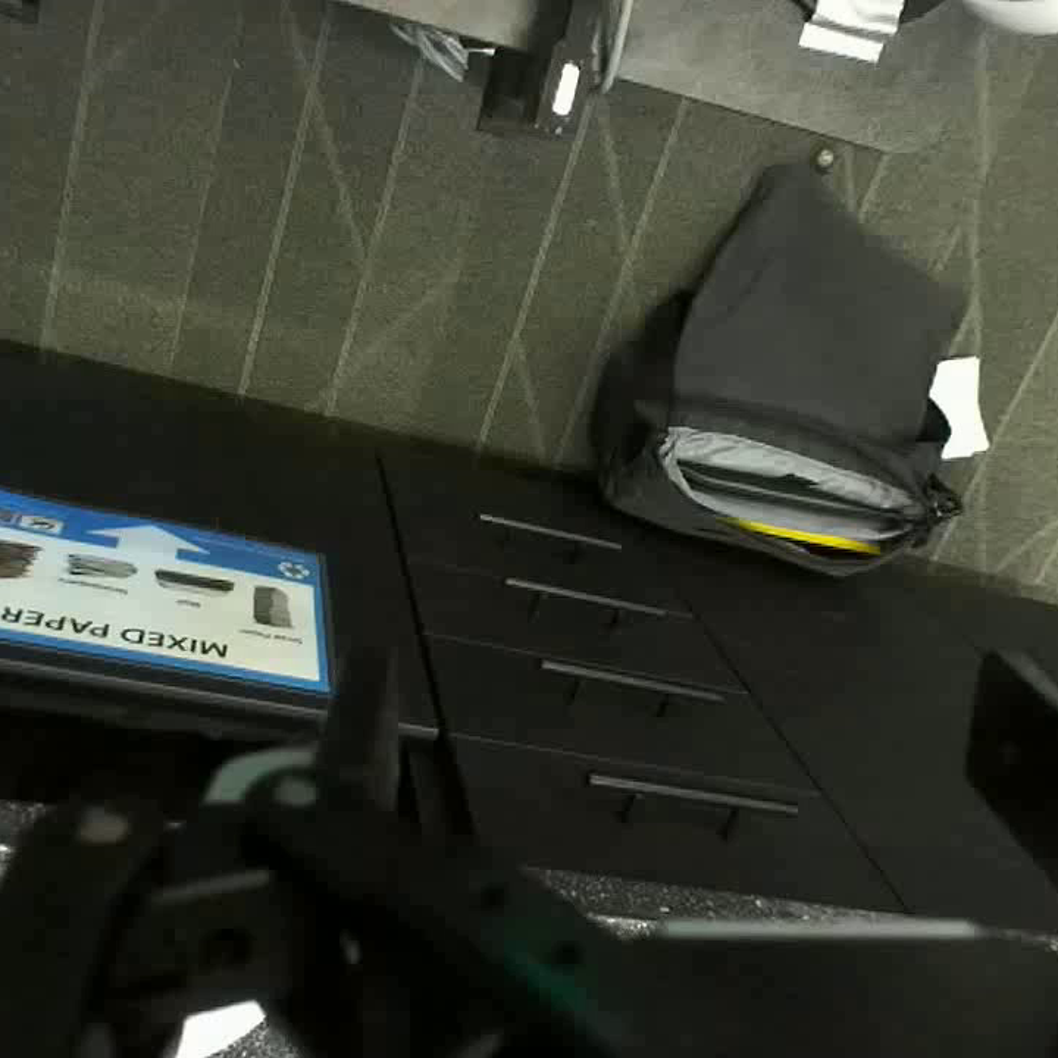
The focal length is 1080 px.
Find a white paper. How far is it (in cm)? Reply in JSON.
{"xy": [954, 387], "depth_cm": 140.7}
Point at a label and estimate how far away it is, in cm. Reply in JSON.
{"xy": [91, 582], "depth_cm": 77.5}
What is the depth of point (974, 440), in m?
1.42
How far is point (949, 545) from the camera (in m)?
1.59
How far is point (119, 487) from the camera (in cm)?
93.8
